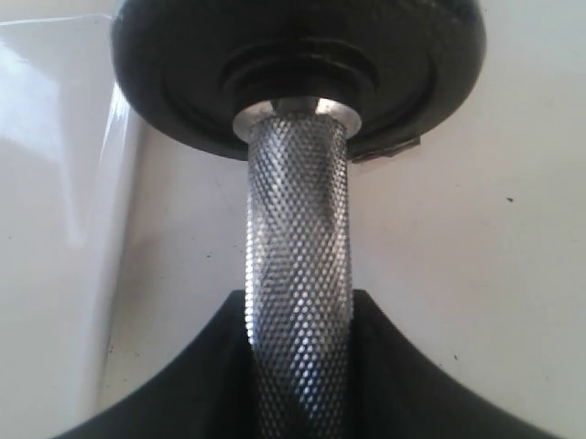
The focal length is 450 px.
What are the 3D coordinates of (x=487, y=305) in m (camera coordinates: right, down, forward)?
(0.063, 0.034, 0.147)

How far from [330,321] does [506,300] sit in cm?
8.4

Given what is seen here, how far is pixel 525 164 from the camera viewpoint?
15.5cm

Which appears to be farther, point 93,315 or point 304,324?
point 93,315

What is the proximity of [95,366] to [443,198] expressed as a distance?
13.9 cm

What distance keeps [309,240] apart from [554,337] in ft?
0.321

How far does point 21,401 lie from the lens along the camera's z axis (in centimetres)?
16.7

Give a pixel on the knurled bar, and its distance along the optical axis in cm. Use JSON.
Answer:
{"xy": [298, 237], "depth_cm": 9.1}

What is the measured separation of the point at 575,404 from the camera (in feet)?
0.442

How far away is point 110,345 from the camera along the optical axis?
0.543 feet

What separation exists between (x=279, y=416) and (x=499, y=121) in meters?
0.127

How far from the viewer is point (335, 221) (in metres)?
0.095

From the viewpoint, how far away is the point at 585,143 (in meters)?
0.153

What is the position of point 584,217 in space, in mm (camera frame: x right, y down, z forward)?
(95, 6, 147)

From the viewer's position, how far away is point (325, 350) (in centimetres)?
8.7

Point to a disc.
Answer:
(182, 82)

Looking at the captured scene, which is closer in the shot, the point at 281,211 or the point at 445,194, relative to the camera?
the point at 281,211

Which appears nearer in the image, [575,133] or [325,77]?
[325,77]

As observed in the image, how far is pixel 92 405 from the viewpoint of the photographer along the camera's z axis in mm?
162
